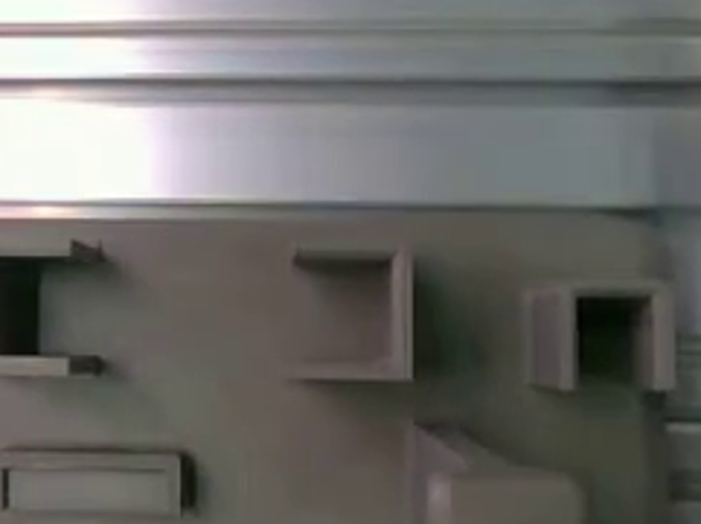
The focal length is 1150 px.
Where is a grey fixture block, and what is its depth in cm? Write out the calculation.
Pixel: (589, 333)
Opposite edges: (525, 337), (673, 337)
Span in the image = 673 - 525 = 148 px
Actual span: about 4.2 cm
Depth = focal length * actual span / span in the image = 1150 * 4.2 / 148 = 32.6 cm
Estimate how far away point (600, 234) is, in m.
0.345
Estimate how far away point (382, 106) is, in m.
0.357
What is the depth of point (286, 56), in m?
0.361
